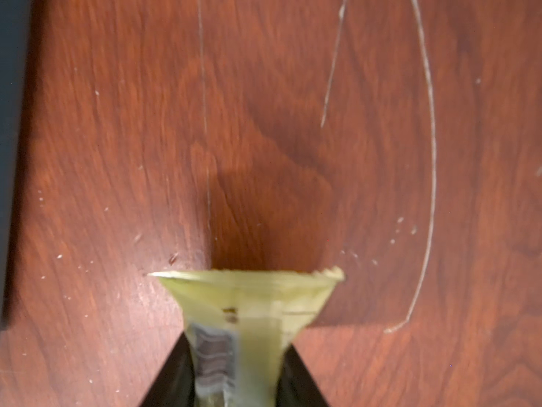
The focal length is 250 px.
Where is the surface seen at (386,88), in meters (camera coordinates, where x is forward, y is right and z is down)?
(0.080, 0.034, -0.032)

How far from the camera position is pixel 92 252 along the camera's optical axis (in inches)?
3.50

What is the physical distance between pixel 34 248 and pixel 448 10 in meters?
0.16

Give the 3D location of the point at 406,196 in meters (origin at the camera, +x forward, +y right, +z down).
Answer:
(0.089, 0.044, -0.002)

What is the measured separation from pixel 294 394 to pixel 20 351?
13.0 centimetres

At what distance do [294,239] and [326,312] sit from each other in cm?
3.2

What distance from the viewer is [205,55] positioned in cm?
7.5

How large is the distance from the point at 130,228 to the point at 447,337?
12.9 cm

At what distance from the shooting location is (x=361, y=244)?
93mm

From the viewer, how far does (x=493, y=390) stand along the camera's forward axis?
4.50 inches

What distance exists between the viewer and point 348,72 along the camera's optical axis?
78 millimetres

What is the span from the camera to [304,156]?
84mm

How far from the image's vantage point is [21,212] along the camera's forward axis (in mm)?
83

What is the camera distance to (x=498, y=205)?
9.2cm

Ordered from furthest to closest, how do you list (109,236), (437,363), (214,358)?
1. (437,363)
2. (109,236)
3. (214,358)

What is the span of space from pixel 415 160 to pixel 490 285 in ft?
0.17

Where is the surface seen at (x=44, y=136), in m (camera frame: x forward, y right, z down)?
(0.077, -0.080, -0.022)

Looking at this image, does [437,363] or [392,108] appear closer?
[392,108]

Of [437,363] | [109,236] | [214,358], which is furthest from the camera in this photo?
[437,363]

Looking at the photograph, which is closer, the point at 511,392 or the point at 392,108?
the point at 392,108

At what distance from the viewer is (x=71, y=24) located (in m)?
0.07

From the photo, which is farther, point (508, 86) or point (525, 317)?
point (525, 317)

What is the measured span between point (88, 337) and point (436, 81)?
15.9 cm
